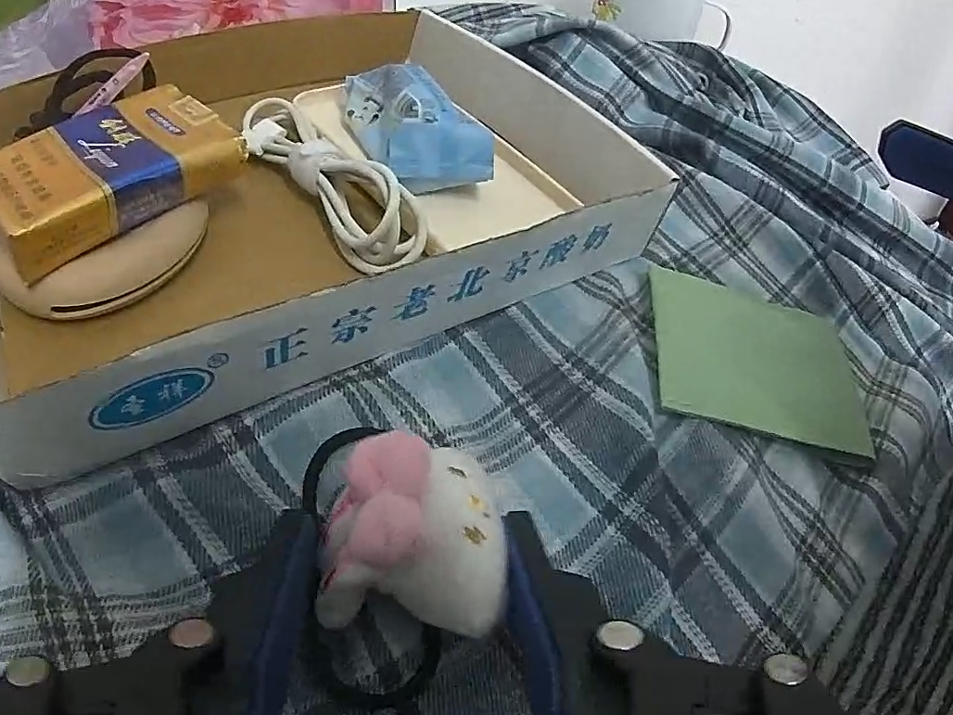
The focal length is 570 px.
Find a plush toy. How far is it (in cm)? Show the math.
Position in the image: (413, 529)
Edges: (325, 527), (505, 538)
Size in the image = √((505 - 325)² + (538 - 527)²) = 180 px
Physical size ≈ 3.5 cm
Distance = focal length × physical size / size in the image = 570 × 3.5 / 180 = 11.1 cm
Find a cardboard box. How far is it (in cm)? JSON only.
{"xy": [264, 312], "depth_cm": 12.3}
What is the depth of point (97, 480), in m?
0.13
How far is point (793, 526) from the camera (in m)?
0.14
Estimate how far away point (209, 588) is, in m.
0.12
